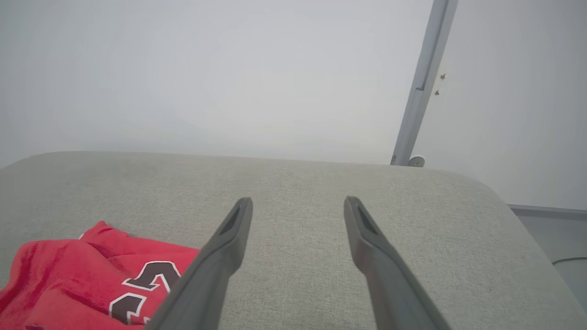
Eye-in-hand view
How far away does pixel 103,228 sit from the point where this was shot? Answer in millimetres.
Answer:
293 millimetres
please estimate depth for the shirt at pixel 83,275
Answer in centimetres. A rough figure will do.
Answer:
21 centimetres
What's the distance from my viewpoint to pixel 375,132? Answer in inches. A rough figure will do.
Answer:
23 inches
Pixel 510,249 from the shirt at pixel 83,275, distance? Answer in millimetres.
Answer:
505 millimetres
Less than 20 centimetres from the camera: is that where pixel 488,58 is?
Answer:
No
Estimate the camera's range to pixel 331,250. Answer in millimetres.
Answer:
285 millimetres
